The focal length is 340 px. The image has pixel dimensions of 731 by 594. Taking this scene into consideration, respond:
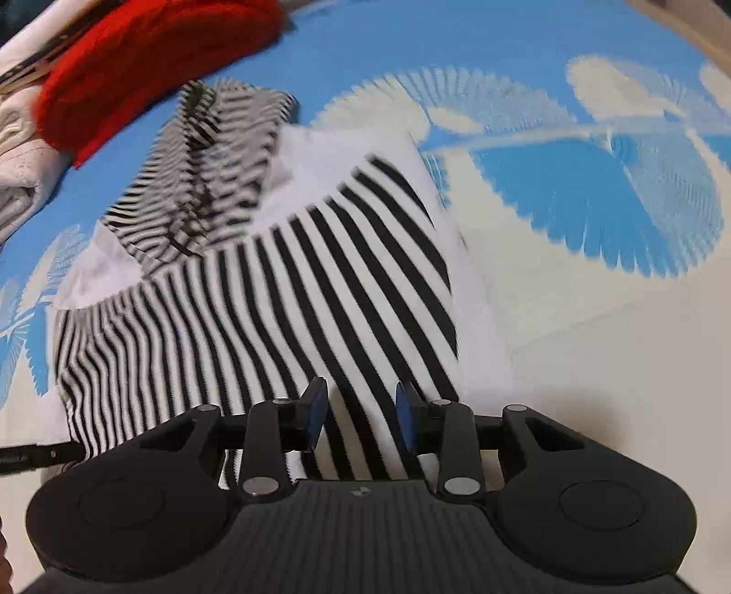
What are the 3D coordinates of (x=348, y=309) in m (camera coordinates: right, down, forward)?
(-0.008, 0.003, 0.212)

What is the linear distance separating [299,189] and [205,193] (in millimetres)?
101

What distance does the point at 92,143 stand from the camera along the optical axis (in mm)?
521

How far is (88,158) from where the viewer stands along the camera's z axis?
54.1 centimetres

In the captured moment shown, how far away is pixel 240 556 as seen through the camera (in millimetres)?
39

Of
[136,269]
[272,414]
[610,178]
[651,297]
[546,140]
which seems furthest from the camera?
[136,269]

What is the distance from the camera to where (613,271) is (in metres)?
0.18

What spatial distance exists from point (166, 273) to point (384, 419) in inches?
8.73

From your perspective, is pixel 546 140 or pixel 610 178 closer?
pixel 610 178

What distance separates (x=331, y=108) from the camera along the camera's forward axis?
327 mm

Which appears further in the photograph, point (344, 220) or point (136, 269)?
point (136, 269)

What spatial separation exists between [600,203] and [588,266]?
0.06 metres

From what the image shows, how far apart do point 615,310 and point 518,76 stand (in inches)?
11.14

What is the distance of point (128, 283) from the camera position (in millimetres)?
286

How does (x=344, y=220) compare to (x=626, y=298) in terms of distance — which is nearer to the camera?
(x=626, y=298)

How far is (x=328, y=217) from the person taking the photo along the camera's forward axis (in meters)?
0.25

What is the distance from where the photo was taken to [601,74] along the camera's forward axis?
0.26 m

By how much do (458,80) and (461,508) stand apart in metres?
0.39

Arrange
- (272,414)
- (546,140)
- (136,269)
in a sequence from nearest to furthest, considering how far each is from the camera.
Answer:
(272,414) → (546,140) → (136,269)

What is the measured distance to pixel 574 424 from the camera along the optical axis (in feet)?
0.50

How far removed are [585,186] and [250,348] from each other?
273 millimetres

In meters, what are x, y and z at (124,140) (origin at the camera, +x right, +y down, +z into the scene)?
(-0.469, -0.327, 0.498)

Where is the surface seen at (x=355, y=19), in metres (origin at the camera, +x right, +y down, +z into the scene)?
(-0.010, -0.522, 0.464)
